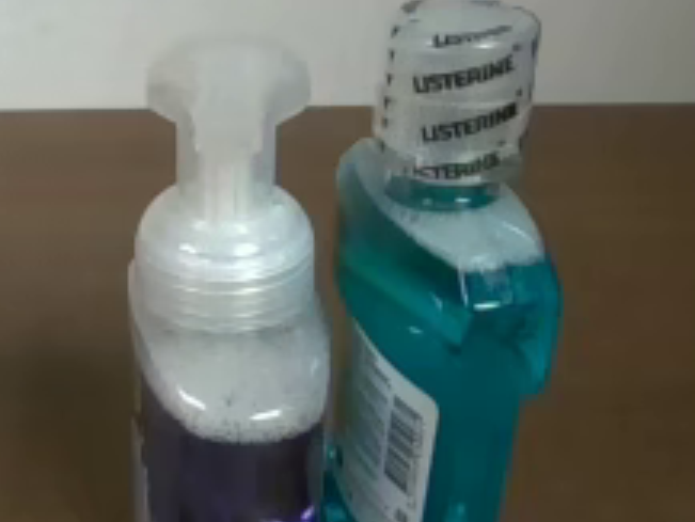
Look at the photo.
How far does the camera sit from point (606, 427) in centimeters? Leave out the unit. 40.0
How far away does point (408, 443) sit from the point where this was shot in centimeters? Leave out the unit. 25.5
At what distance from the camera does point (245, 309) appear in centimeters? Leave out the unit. 22.5
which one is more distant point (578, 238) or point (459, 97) point (578, 238)
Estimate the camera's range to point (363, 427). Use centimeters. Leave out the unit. 26.5
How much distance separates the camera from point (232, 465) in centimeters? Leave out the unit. 23.6
